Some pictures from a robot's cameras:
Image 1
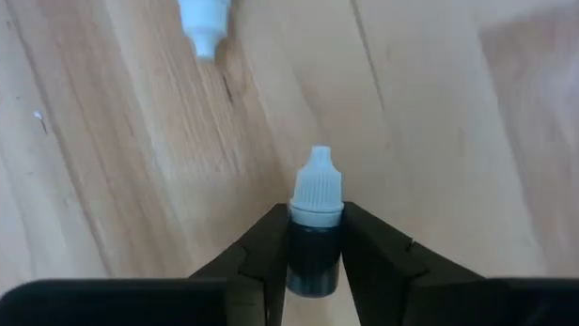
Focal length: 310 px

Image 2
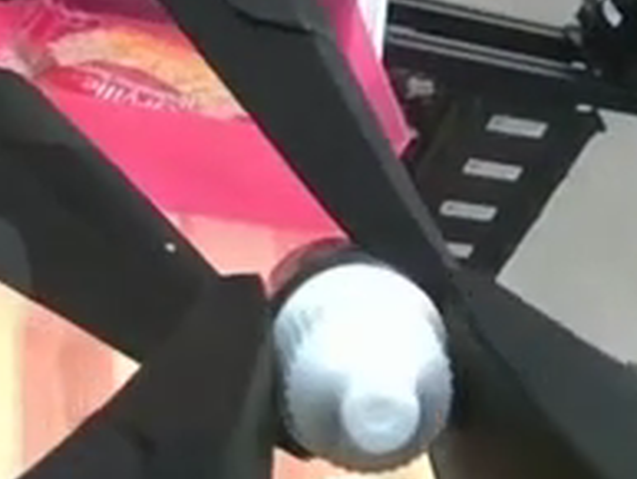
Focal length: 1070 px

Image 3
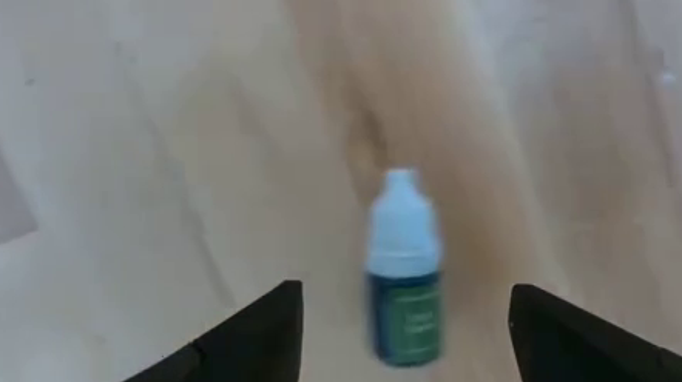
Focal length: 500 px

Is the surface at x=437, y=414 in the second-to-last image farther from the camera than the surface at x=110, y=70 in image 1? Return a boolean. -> false
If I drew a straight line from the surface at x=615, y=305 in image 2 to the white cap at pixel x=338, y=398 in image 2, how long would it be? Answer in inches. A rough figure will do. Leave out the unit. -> 83
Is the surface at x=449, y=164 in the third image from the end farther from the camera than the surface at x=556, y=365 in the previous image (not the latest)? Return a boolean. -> true
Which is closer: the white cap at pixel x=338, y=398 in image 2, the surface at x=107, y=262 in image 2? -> white cap at pixel x=338, y=398 in image 2
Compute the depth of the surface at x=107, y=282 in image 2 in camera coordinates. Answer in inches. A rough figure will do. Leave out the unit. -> 5
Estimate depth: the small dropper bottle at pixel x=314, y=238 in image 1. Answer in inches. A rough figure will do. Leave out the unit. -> 4
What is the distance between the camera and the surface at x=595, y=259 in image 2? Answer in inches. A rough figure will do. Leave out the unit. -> 87
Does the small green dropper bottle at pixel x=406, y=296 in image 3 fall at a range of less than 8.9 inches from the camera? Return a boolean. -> true
